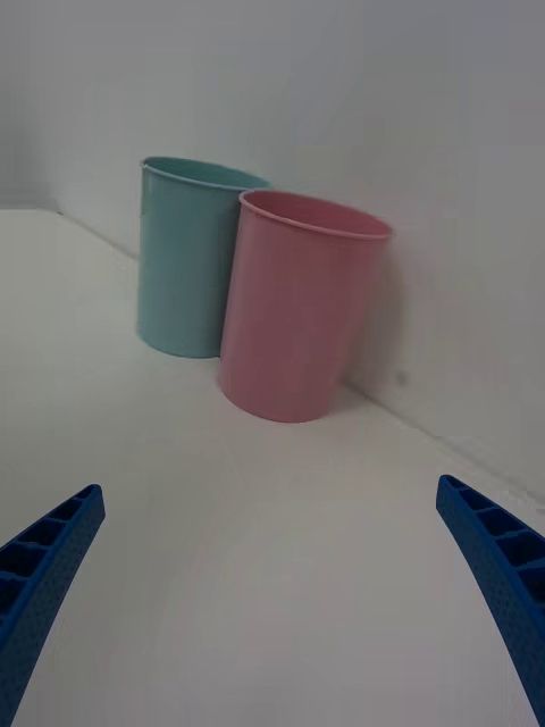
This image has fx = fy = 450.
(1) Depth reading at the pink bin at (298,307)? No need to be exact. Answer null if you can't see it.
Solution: 44 cm
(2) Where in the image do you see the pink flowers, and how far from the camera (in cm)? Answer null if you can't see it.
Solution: null
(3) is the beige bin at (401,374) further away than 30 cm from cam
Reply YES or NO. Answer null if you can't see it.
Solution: null
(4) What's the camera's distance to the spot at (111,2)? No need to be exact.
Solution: 71 cm
